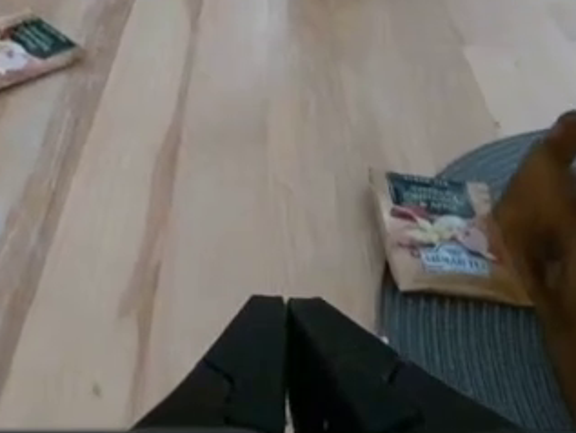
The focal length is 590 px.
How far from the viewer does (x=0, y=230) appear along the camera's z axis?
244 millimetres

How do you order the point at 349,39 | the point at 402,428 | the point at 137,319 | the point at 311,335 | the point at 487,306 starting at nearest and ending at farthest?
the point at 402,428, the point at 311,335, the point at 137,319, the point at 487,306, the point at 349,39

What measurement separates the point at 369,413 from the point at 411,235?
0.732ft

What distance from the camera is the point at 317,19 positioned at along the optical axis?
43.0 cm

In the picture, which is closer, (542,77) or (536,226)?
(536,226)

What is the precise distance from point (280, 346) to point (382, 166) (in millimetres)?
253

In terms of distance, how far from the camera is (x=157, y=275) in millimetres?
245

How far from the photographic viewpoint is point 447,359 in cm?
24.5

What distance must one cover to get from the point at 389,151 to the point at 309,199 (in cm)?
6.6

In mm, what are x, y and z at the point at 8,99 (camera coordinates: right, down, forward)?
(-152, -63, 304)

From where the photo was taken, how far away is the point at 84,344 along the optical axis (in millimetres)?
216

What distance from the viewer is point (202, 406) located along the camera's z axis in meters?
0.063

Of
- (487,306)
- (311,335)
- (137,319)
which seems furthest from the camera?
(487,306)

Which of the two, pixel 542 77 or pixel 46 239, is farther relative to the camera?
pixel 542 77

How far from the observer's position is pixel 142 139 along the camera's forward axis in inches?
11.90

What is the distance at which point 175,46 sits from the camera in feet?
1.216

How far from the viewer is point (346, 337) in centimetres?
8.6

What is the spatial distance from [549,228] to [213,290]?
0.484 ft

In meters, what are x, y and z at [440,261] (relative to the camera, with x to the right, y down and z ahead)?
(0.068, 0.020, 0.274)

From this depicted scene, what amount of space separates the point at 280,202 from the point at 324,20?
196 mm

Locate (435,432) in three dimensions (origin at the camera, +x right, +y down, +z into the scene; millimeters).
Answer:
(14, 22, 61)

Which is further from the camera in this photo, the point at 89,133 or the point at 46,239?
the point at 89,133

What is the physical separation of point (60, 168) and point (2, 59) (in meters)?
0.093
